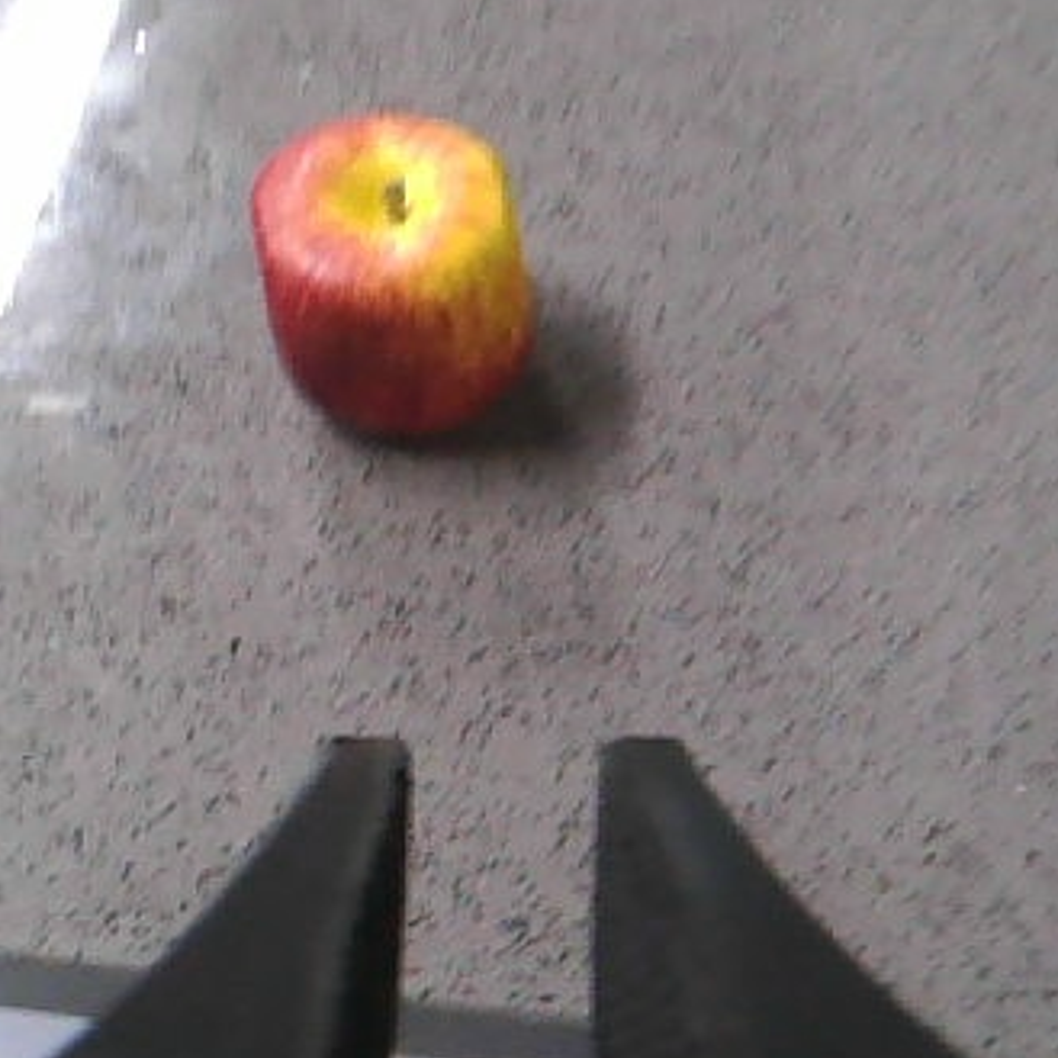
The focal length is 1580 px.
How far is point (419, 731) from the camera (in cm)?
36.0
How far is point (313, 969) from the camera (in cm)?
8.5
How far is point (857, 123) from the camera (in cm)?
49.4
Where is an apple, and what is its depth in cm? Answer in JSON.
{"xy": [387, 220], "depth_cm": 37.1}
